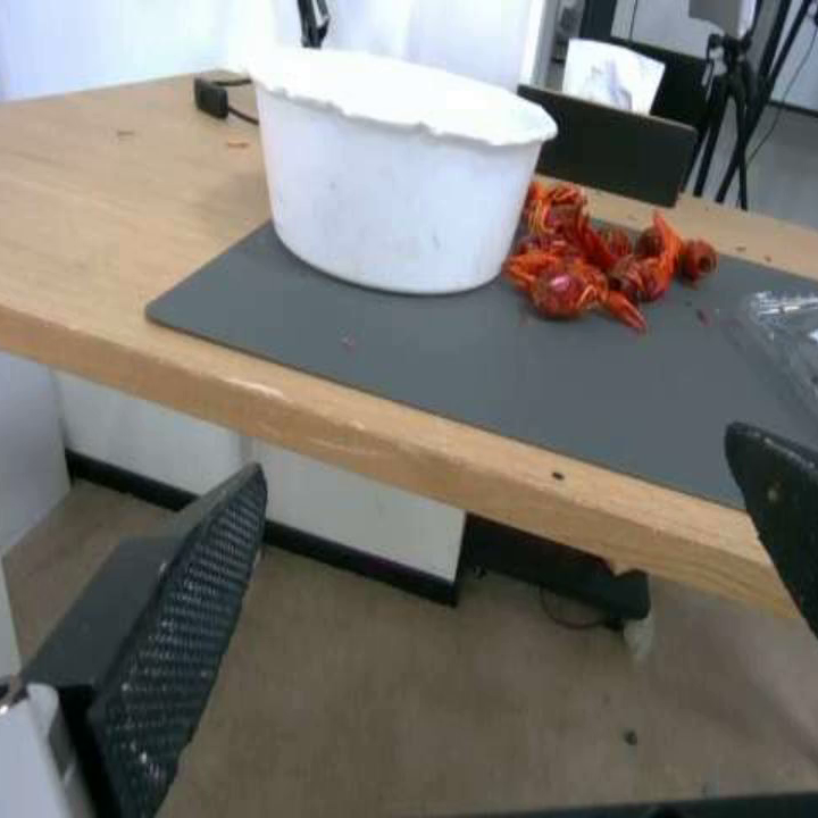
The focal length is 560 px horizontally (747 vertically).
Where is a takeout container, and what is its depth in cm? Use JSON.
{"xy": [399, 163], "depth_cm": 32.5}
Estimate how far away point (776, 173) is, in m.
2.545
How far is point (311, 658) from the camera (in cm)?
109.9
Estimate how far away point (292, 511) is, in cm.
123.6
